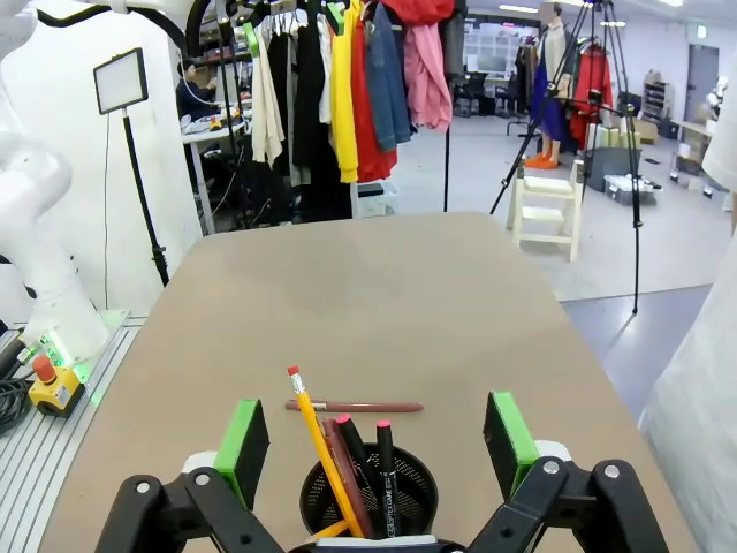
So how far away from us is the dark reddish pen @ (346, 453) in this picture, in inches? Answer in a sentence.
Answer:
From the lens, the dark reddish pen @ (346, 453) is about 10.1in away.
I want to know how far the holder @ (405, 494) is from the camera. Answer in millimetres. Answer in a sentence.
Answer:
The estimated depth of the holder @ (405, 494) from the camera is 279mm.
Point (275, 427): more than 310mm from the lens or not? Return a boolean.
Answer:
true
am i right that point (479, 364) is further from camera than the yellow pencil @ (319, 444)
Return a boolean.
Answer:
true
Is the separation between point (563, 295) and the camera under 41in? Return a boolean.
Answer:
false
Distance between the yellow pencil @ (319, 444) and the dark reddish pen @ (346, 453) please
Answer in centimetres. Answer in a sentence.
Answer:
A straight line from the yellow pencil @ (319, 444) to the dark reddish pen @ (346, 453) would be 2.2cm long.
